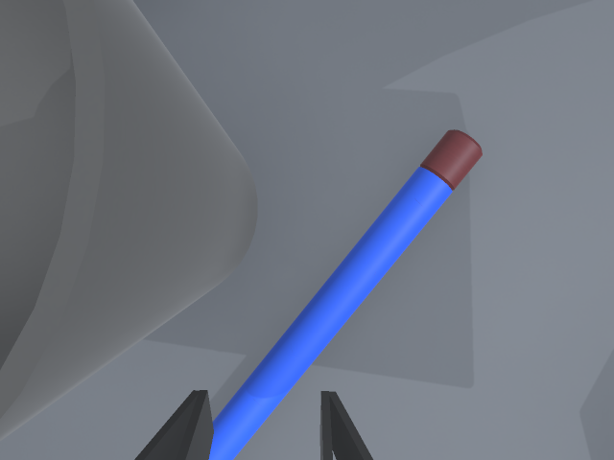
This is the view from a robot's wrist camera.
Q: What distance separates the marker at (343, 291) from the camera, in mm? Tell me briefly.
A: From the lens, the marker at (343, 291) is about 125 millimetres away.
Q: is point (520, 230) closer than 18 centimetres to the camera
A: Yes.
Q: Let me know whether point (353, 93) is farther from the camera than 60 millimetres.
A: Yes.
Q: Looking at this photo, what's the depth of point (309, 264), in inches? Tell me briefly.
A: In this image, the depth of point (309, 264) is roughly 5.5 inches.
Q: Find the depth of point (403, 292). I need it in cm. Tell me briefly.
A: The camera is separated from point (403, 292) by 13.5 centimetres.
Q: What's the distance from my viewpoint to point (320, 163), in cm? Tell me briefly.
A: The depth of point (320, 163) is 14.0 centimetres.
